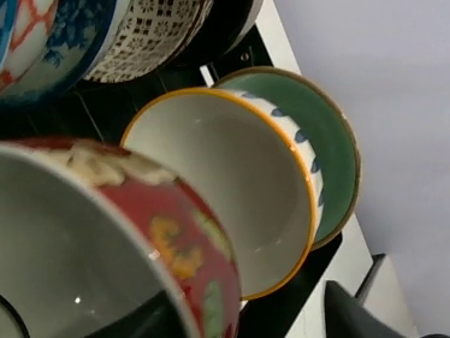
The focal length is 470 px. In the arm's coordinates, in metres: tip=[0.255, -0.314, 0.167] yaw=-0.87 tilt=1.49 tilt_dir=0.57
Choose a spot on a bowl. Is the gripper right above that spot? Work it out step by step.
Bowl: at (230, 142)
Spot straight below the gripper: (236, 293)
Gap right in the picture ≈ 0.030 m
Gap up in the picture ≈ 0.102 m
Picture right, in the arm's axes = (cos(yaw), sin(yaw)) = (cos(-0.87), sin(-0.87)) = (0.645, -0.764)
Picture up, in the arm's axes = (-sin(yaw), cos(yaw)) = (0.764, 0.645)
Move = gap right · picture right + gap up · picture up = 0.030 · (0.645, -0.764) + 0.102 · (0.764, 0.645) = (0.097, 0.043) m
New position = tip + move = (0.255, -0.314) + (0.097, 0.043) = (0.352, -0.271) m
Length of the move = √(0.097² + 0.043²) = 0.106 m
Lined up (within 0.02 m)? 0.106 ≥ 0.02, so no
